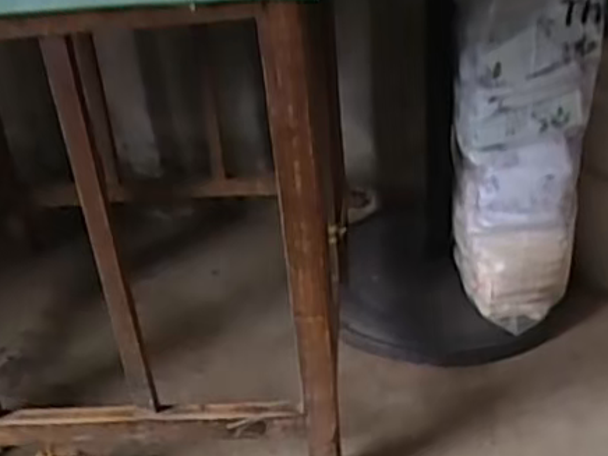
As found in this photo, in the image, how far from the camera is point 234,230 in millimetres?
1610

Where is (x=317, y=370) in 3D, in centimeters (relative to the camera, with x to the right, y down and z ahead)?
(1.4, 15.3, 88.1)

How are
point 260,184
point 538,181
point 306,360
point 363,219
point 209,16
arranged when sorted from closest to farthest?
point 209,16 → point 306,360 → point 538,181 → point 260,184 → point 363,219

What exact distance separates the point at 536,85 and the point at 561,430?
1.444 feet

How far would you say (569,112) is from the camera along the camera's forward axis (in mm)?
1067

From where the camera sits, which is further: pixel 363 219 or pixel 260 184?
pixel 363 219

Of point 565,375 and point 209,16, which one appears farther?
point 565,375

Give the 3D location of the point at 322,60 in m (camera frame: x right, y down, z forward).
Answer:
(0.018, -0.167, 0.836)

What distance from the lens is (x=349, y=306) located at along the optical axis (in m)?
1.252

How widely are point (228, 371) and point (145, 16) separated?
637mm

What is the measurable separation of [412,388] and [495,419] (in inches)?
4.78

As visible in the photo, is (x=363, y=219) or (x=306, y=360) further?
(x=363, y=219)

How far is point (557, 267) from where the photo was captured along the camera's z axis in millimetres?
1168

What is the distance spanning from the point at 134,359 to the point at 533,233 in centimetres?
56.5

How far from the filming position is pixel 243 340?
123.4 centimetres

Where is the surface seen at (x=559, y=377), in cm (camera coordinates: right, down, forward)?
(35.3, 20.8, 113.7)

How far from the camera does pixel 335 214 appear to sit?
1.159 metres

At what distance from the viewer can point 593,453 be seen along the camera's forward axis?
1.008m

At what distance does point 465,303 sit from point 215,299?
0.423 metres

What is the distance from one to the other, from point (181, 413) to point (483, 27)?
0.602 meters

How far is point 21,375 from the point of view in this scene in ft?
3.989

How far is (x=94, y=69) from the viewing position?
1.382 meters

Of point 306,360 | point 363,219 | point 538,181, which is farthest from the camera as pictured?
point 363,219
